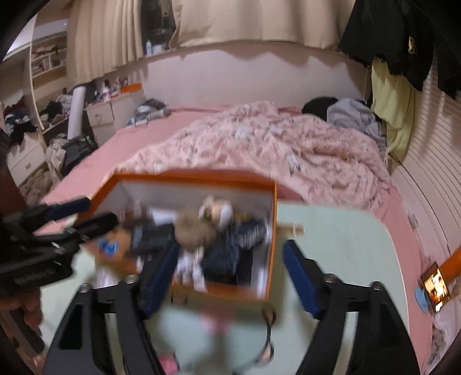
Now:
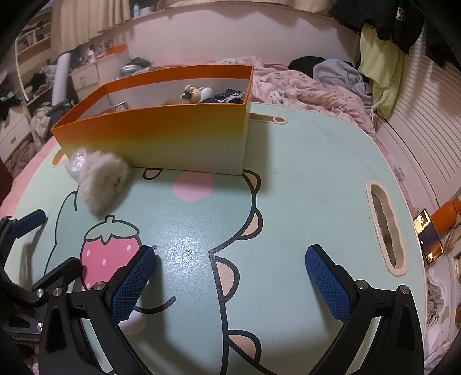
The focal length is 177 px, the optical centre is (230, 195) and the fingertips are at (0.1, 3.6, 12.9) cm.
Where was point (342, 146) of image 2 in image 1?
[356, 256]
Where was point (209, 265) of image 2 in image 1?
out of view
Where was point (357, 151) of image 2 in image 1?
[370, 257]
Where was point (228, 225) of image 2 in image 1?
[245, 357]
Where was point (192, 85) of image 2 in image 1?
[210, 199]
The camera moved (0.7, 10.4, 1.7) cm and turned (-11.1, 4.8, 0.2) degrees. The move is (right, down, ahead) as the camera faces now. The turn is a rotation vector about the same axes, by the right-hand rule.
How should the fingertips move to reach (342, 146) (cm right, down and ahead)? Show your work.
In image 1: (356, 256)
Lens distortion: too large to triangulate
Depth ≈ 18.9 cm
Right of the camera ≈ 14.5 cm
Down from the camera ≈ -6.3 cm
From the fingertips = (right, down, depth) − fingertips = (14.5, -6.3, 18.9) − (0.1, 3.6, 12.9) = (14.4, -9.9, 6.0) cm
Would closing now pinch that exact spot? no
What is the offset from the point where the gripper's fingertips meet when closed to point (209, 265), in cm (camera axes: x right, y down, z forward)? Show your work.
In image 1: out of view, so can't triangulate
Depth ≈ 11.0 cm
Right of the camera ≈ -1.4 cm
Down from the camera ≈ 4.6 cm
From the fingertips = (right, down, depth) − fingertips = (-1.4, 4.6, 11.0) − (0.1, 3.6, 12.9) = (-1.5, 1.0, -1.9) cm
Would closing now pinch that exact spot? yes
